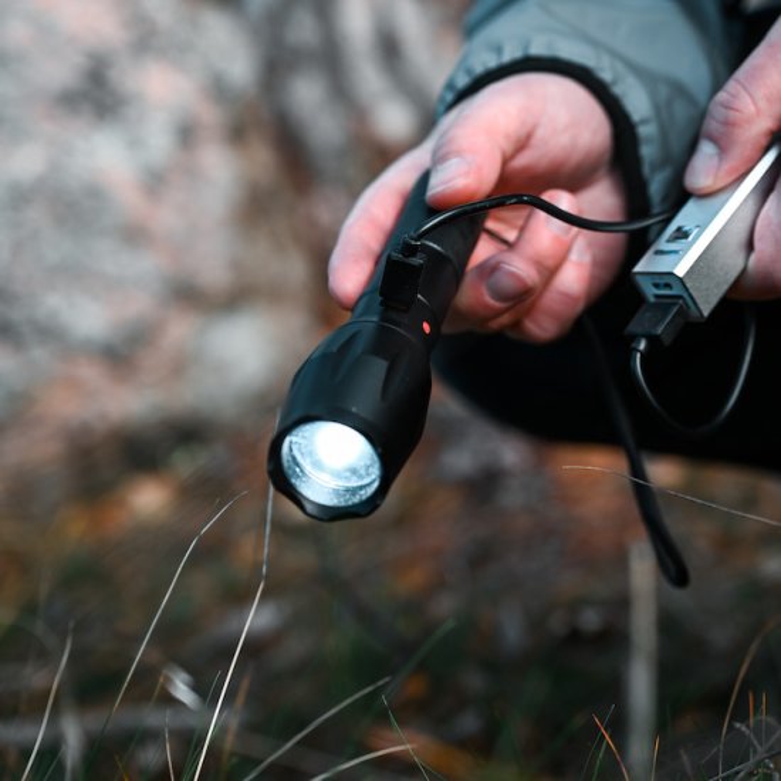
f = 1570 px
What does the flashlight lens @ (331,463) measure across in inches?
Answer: 1.1
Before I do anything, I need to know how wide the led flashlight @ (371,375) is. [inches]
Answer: 1.3
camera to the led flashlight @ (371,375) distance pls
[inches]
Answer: 15.7
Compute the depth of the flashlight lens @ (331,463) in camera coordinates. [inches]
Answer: 16.4
